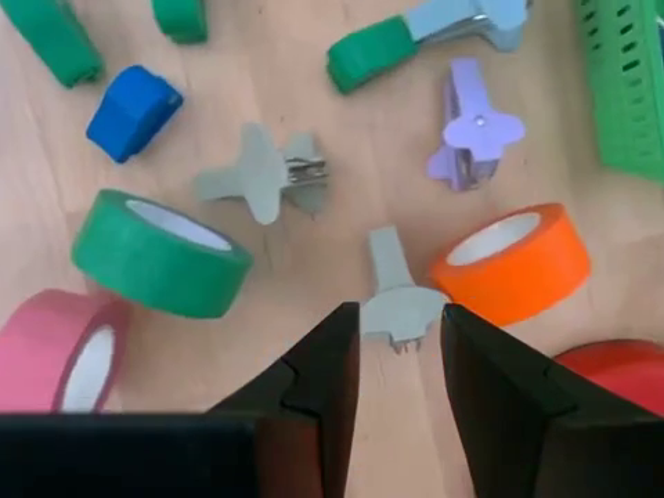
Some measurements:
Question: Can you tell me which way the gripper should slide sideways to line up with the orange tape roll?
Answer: right

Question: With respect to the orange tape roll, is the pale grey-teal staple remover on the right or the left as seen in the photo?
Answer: left

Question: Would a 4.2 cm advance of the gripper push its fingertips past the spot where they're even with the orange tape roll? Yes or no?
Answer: no

